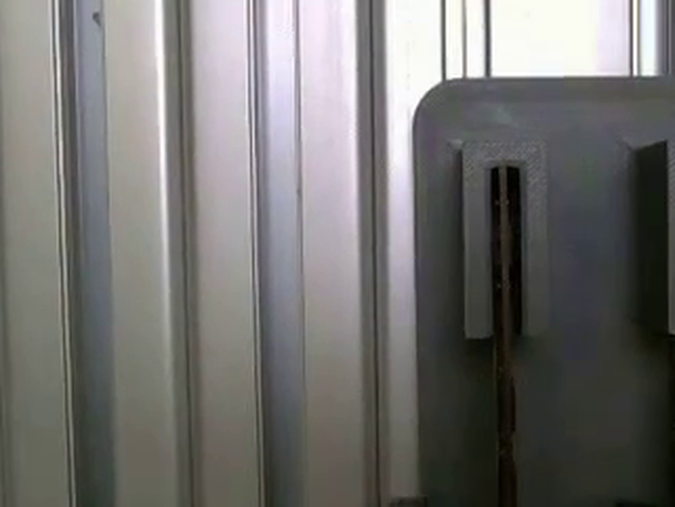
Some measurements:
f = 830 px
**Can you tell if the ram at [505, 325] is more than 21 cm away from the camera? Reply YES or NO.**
NO

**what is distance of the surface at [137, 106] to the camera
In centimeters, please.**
Approx. 18.0 cm

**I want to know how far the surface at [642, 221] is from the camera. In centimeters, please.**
Approx. 15.8 cm

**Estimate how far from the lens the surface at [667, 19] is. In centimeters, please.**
Approx. 16.6 cm

